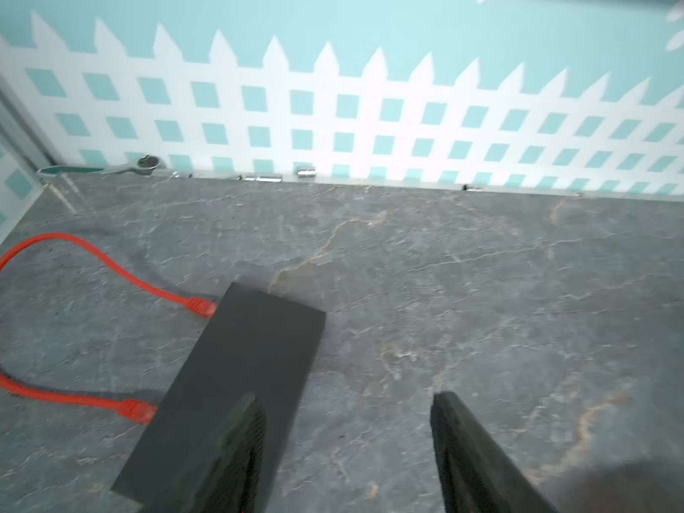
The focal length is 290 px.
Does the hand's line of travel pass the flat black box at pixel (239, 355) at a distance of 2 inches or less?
No

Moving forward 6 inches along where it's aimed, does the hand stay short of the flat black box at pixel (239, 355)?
No

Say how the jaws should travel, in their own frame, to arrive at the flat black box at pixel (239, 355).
Left 3.4 inches, down 3.9 inches, forward 4.7 inches

